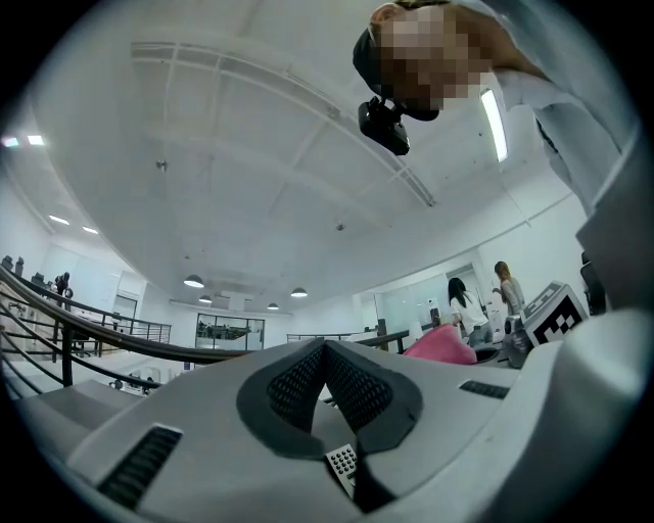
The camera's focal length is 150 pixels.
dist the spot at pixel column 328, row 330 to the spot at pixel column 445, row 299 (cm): 397.7
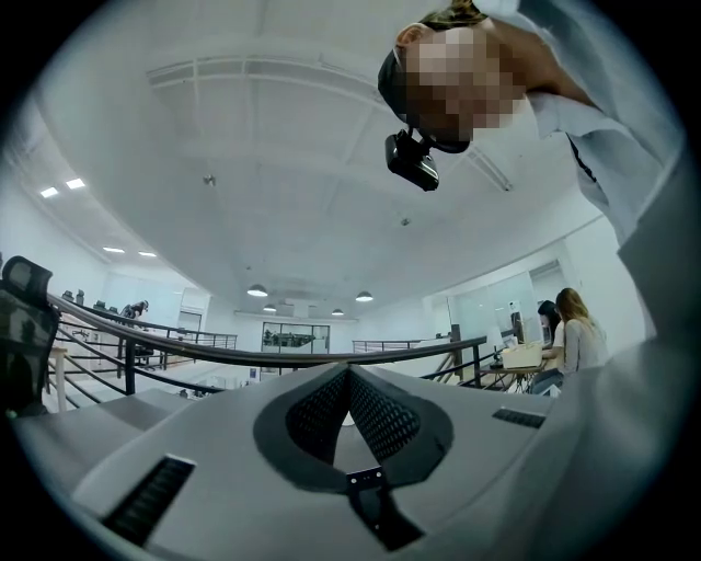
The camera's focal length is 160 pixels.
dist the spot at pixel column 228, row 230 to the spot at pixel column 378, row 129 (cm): 379.8
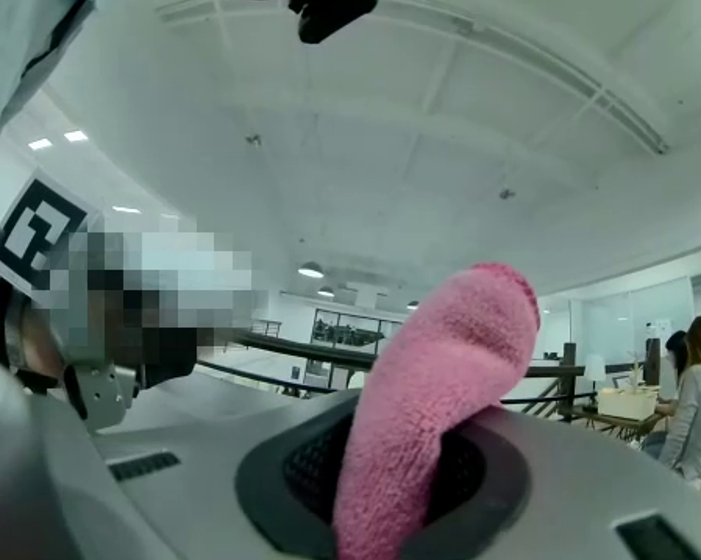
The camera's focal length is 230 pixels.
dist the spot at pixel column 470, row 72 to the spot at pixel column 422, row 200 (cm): 229.8
